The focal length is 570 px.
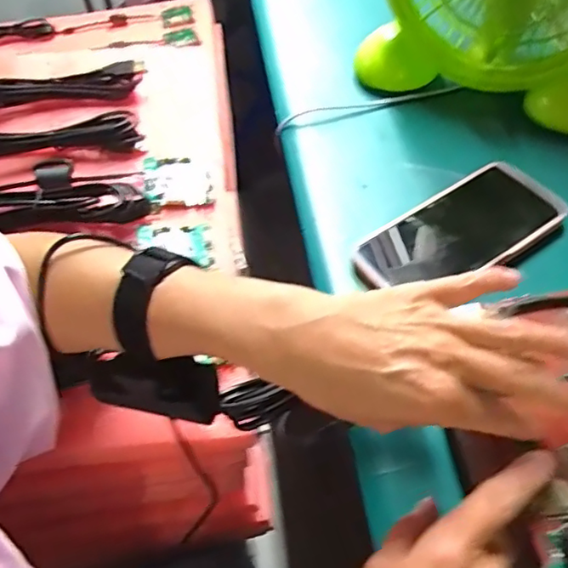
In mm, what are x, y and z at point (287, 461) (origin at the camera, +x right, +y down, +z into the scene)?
(8, 342, 1098)

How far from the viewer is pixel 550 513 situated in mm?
268

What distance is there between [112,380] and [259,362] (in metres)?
0.100

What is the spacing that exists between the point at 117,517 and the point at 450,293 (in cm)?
32.6

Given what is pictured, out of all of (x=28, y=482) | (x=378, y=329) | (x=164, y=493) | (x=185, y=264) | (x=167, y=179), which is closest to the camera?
(x=378, y=329)

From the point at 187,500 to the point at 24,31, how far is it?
970 mm

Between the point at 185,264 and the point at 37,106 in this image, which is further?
the point at 37,106

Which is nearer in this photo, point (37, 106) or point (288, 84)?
point (37, 106)

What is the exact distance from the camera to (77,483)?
0.397 metres

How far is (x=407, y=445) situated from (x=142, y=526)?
0.785ft

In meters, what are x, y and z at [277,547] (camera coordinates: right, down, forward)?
(-0.012, 0.490, 1.061)

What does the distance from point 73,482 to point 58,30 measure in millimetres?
926

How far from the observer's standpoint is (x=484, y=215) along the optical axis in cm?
59.0

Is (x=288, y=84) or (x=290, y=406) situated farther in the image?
(x=288, y=84)

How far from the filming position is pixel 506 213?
576 mm

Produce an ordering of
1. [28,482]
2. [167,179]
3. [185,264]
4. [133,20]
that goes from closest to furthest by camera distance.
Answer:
[185,264], [28,482], [167,179], [133,20]

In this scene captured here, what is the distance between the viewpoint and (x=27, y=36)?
1066 millimetres

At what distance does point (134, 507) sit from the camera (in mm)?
440

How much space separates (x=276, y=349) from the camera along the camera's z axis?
26.2cm

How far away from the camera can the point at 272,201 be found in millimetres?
1628

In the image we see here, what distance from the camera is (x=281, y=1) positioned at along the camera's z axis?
970 millimetres

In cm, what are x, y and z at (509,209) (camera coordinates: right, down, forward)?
(22.8, -7.5, 57.4)

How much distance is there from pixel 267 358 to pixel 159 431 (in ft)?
0.462
